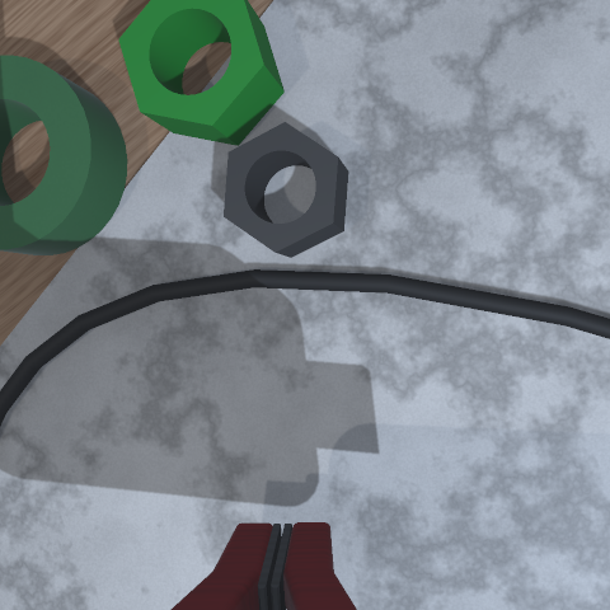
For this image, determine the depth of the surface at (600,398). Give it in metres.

Approx. 0.17 m

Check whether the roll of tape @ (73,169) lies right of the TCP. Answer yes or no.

No

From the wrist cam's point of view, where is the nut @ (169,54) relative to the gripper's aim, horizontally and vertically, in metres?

0.04 m left and 0.13 m up

